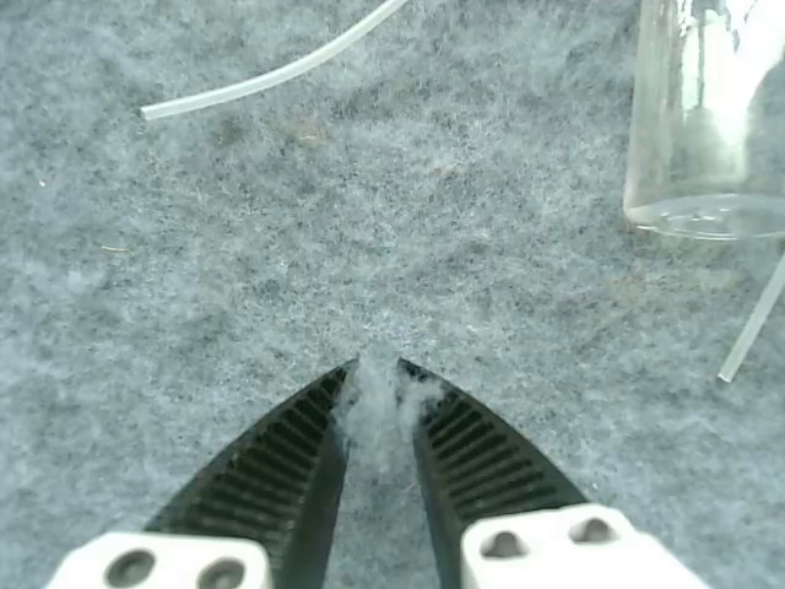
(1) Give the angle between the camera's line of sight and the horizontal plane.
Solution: About 85 degrees.
